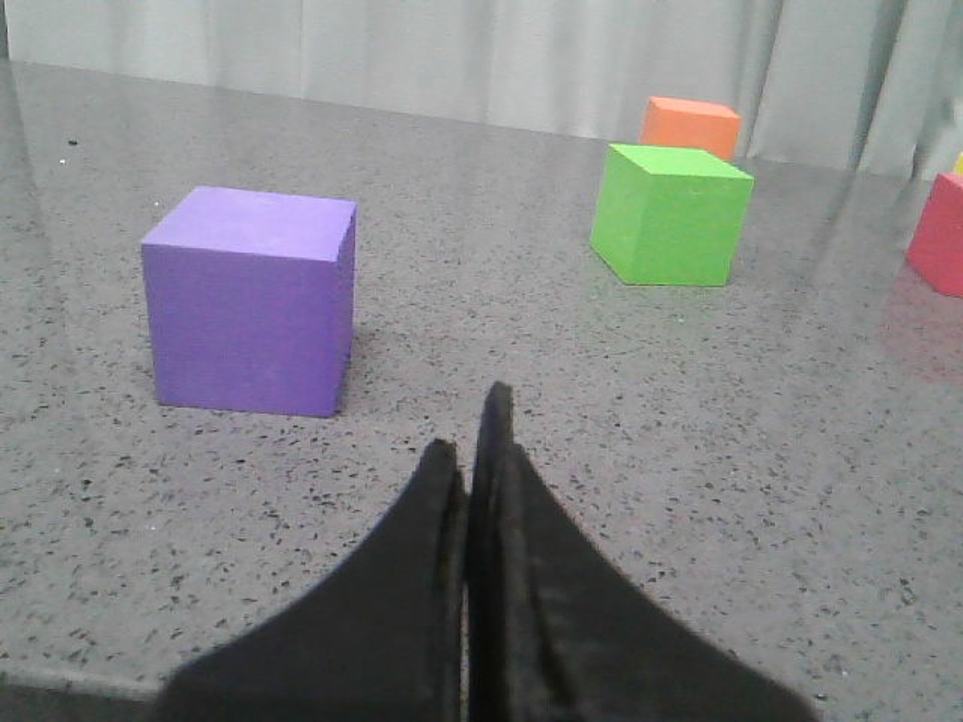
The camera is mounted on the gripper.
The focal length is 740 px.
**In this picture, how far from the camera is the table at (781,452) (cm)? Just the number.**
27.3

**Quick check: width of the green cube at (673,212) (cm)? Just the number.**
8.1

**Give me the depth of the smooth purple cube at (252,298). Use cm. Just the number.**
23.7

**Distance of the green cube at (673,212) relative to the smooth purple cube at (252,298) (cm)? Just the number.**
23.5

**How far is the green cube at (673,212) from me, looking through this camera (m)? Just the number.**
0.387

